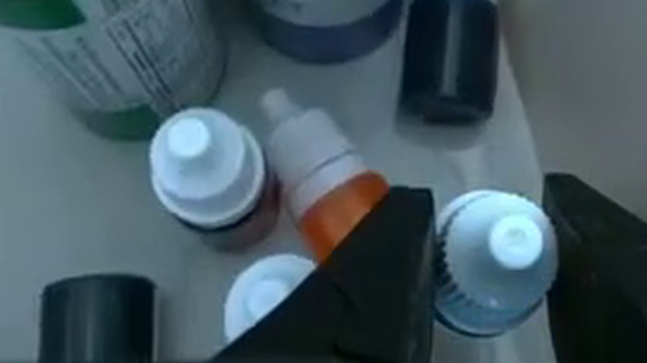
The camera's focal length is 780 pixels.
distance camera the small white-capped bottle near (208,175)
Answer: approximately 0.123m
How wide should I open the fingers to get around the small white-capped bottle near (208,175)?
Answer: approximately 0.018m
